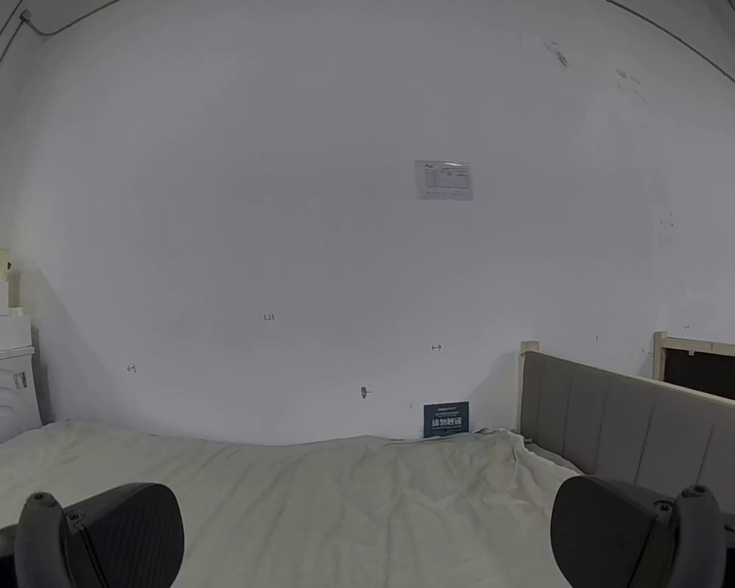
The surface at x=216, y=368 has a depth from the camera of 1.16 m.
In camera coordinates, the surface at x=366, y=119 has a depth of 1.23 m.
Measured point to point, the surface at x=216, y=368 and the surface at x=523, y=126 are 1.62 m apart.
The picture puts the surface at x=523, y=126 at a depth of 1.25 m.
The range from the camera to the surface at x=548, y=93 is 1.27 m.
